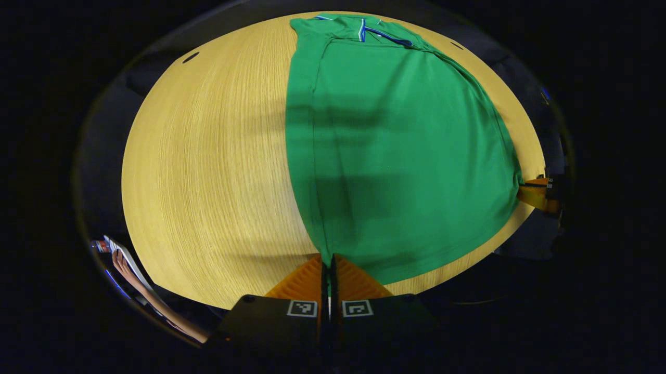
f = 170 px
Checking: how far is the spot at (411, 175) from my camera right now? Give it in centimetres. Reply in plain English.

The camera sees the spot at (411, 175) at a depth of 16.6 centimetres.

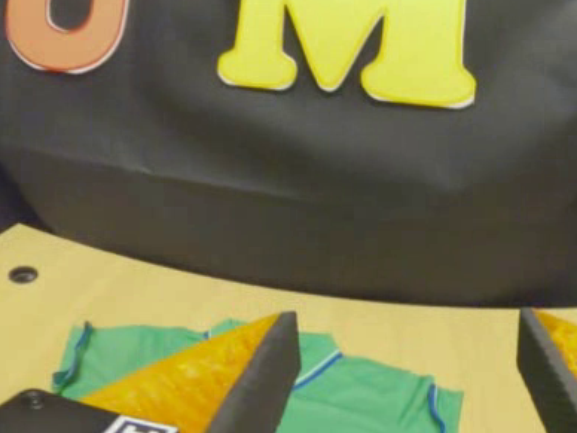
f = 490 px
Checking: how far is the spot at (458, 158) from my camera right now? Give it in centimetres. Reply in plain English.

The camera sees the spot at (458, 158) at a depth of 58.8 centimetres.

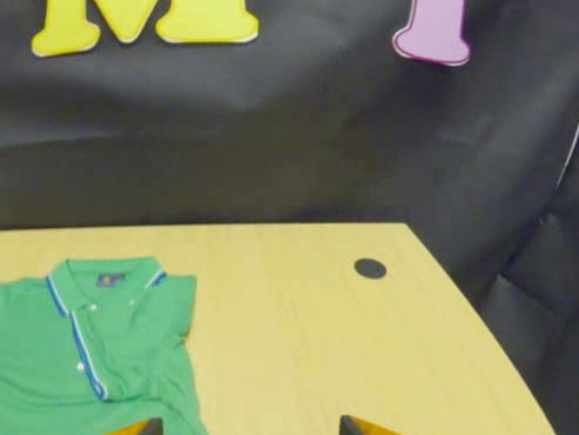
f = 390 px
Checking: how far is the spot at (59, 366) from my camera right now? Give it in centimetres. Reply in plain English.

The camera sees the spot at (59, 366) at a depth of 33.5 centimetres.

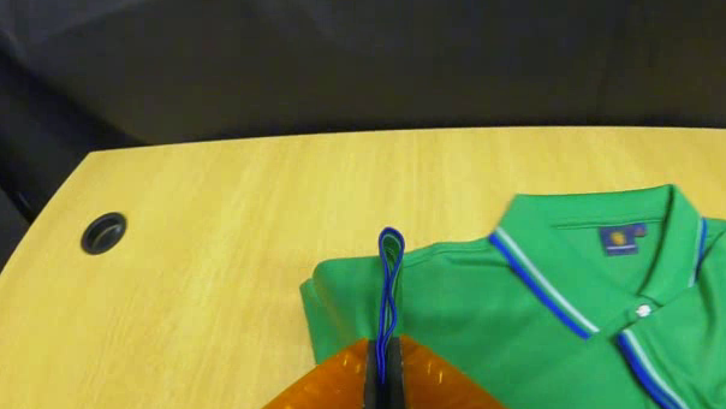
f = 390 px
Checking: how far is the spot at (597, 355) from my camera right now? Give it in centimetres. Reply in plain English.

The camera sees the spot at (597, 355) at a depth of 16.9 centimetres.

